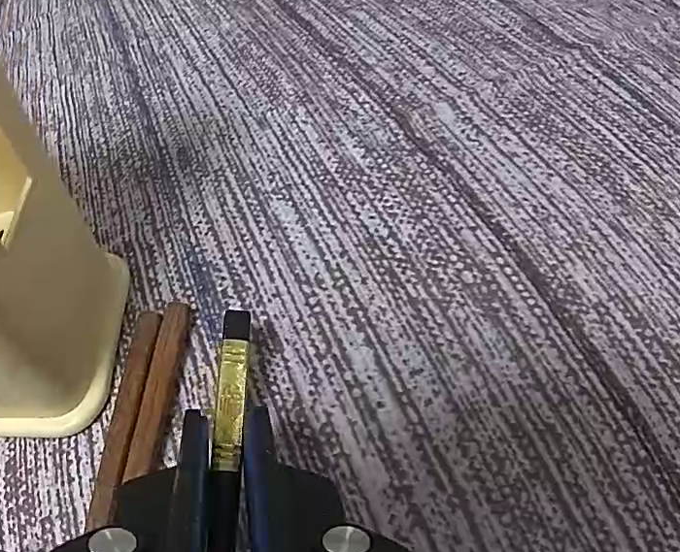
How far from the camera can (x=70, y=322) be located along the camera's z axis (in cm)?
14.0

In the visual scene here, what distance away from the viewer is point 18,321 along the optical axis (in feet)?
0.39

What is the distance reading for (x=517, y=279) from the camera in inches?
6.06

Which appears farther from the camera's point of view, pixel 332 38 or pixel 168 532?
pixel 332 38

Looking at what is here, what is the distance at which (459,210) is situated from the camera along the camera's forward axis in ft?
0.57

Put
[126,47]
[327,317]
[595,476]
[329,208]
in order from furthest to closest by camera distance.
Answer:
1. [126,47]
2. [329,208]
3. [327,317]
4. [595,476]

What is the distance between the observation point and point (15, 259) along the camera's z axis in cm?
11.8

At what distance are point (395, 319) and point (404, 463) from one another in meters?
0.04

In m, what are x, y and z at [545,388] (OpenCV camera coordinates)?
(0.049, 0.026, 0.134)

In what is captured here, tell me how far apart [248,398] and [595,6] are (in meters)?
0.22

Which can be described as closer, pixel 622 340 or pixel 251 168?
pixel 622 340

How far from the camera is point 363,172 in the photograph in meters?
0.19

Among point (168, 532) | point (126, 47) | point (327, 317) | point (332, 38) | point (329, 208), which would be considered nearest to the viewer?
point (168, 532)

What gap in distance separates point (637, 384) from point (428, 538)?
0.201 ft

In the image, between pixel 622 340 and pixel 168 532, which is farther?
pixel 622 340

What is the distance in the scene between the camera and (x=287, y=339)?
155 millimetres

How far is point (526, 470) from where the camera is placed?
0.405 ft

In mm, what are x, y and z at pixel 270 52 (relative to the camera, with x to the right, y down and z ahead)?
(-27, -94, 239)

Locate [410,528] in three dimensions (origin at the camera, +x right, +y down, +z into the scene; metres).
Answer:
(0.017, 0.053, 0.119)

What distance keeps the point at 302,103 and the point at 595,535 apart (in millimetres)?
169

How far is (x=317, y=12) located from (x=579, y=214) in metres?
0.16

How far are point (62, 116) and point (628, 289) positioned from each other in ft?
0.79

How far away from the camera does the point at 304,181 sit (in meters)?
0.19
